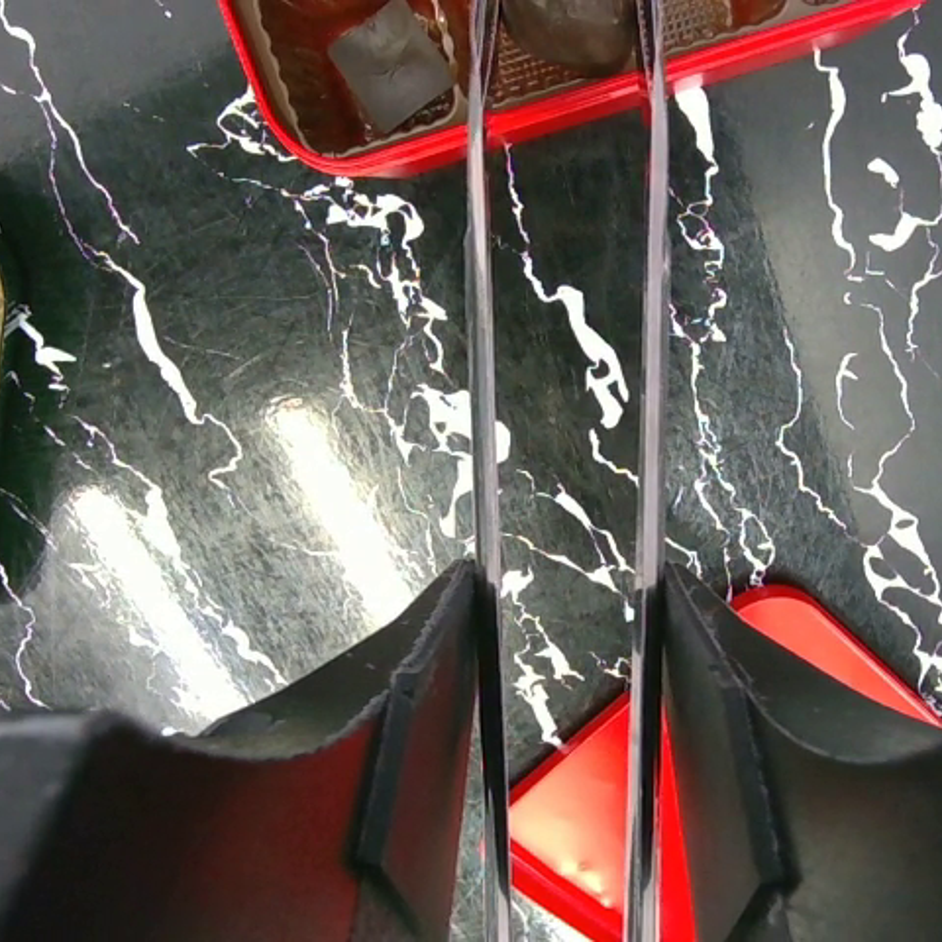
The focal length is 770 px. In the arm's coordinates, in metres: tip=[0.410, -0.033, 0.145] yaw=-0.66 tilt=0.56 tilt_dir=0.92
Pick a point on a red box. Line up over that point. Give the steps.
Red box: pixel (283, 38)
Going straight down, the gripper lands at: (573, 418)
Error right in the image ~ -0.074 m
Error up in the image ~ 0.113 m
Image right, in the arm's axes = (cos(yaw), sin(yaw)) = (cos(-0.66), sin(-0.66)) = (0.790, -0.613)
Image up, in the arm's axes = (-sin(yaw), cos(yaw)) = (0.613, 0.790)
Move = error right * image right + error up * image up = -0.074 * (0.790, -0.613) + 0.113 * (0.613, 0.790) = (0.011, 0.135) m
New position = tip + move = (0.410, -0.033) + (0.011, 0.135) = (0.421, 0.102) m
Length of the move = sqrt(0.011**2 + 0.135**2) = 0.135 m
Already lined up (within 0.02 m)? 0.135 >= 0.02, so no
